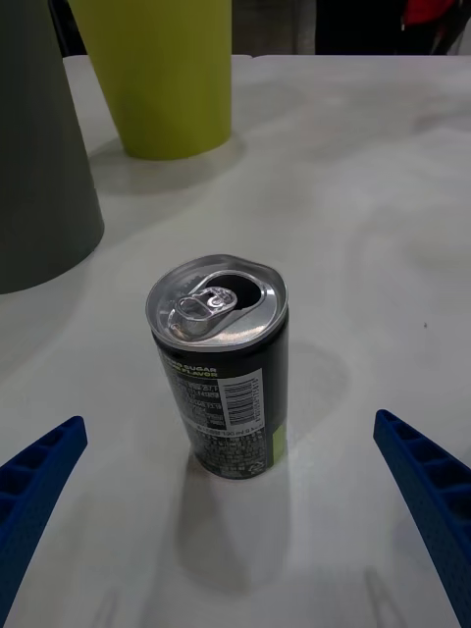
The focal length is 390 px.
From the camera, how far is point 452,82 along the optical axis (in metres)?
0.625

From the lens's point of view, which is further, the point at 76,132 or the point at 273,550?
the point at 76,132

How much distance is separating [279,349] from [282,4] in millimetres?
4054

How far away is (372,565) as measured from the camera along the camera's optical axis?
0.167m

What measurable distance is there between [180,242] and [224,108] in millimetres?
246

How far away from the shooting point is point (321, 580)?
6.50 inches

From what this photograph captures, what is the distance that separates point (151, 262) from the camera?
0.343m

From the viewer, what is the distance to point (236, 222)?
0.378 meters

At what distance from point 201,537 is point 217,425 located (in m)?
0.063

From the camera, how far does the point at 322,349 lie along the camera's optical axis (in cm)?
25.6

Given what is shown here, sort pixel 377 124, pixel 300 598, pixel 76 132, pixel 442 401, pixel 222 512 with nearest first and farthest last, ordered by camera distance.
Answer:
pixel 300 598, pixel 222 512, pixel 442 401, pixel 76 132, pixel 377 124

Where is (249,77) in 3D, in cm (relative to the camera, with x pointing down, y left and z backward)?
(-47.6, -3.1, -76.1)

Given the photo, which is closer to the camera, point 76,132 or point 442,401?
point 442,401

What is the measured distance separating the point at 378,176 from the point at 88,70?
2.869ft

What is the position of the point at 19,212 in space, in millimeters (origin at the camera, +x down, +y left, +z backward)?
(-80, 166, -295)

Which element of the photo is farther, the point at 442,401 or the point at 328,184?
the point at 328,184

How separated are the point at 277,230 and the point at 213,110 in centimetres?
22.5

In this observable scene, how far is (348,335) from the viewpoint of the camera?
0.263 metres

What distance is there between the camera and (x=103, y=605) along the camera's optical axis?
0.542 ft

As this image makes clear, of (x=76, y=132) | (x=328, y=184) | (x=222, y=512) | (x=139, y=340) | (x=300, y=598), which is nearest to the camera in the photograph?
(x=300, y=598)

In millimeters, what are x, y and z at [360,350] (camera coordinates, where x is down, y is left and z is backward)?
(23, -83, -252)

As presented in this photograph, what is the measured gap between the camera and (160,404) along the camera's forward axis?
0.773 feet

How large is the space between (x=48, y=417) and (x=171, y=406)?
0.077 metres
